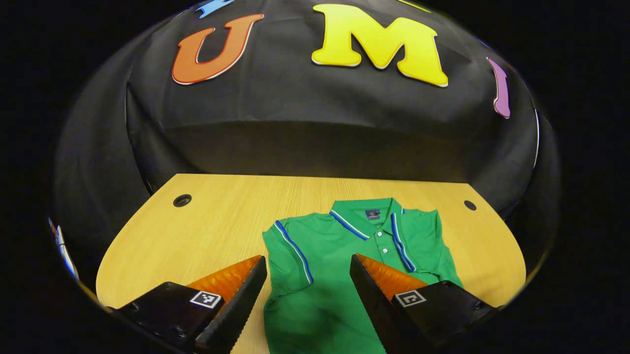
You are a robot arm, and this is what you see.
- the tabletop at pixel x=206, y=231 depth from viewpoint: 0.253 meters
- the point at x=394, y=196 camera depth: 0.383 meters
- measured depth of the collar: 0.323 meters
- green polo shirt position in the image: x=339, y=256
